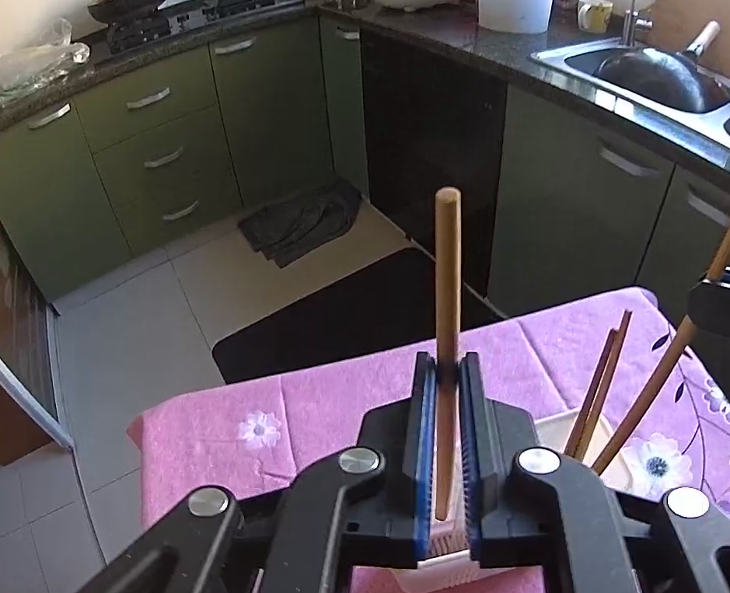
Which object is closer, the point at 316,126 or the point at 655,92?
the point at 655,92

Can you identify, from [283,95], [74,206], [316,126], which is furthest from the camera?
[316,126]

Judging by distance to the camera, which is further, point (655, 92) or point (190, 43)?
point (190, 43)

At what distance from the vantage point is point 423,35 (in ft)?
3.391

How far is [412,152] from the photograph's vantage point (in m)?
1.349

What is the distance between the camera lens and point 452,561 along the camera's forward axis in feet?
0.706

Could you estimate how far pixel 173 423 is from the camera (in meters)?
0.456

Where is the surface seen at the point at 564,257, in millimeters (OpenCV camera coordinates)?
(439, -83, 994)

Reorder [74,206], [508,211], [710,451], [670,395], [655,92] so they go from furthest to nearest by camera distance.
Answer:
[74,206], [508,211], [655,92], [670,395], [710,451]

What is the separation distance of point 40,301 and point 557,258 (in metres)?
1.730

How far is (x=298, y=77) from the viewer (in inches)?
61.45

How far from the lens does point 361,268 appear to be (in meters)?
1.629

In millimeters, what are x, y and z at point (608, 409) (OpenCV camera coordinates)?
(231, 116, 414)

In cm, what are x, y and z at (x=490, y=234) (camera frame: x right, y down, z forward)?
(32.4, -16.1, 120.8)

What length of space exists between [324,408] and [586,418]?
10.68 inches

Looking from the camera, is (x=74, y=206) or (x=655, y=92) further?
(x=74, y=206)

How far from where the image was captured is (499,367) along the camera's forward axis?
46.7cm

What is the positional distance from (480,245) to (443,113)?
375 mm

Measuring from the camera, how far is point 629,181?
0.733 meters

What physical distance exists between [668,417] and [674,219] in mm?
445

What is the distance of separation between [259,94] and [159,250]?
2.375ft

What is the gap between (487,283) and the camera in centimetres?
134.1

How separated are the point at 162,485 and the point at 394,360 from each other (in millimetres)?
270
